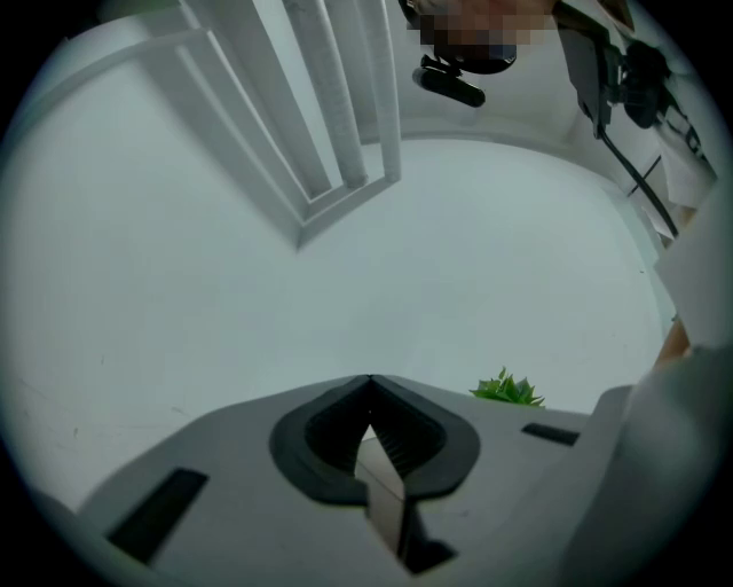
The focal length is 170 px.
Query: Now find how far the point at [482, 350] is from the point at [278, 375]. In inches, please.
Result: 29.8 in.
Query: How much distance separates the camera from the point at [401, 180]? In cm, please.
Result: 85.8 cm.
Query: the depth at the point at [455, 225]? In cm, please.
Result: 68.9 cm.
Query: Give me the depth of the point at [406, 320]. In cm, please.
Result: 59.5 cm.
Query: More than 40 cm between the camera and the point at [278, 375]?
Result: Yes.
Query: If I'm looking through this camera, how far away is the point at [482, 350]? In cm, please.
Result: 50.0 cm.
